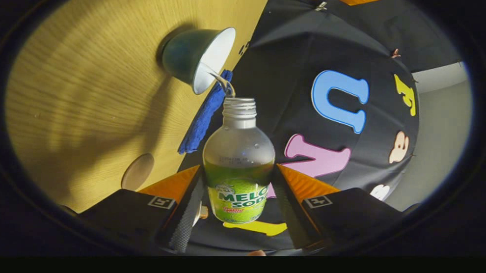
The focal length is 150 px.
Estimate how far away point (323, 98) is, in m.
0.513
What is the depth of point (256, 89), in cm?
57.7
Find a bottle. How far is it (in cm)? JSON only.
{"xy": [238, 151], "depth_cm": 11.0}
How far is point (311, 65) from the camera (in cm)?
60.4
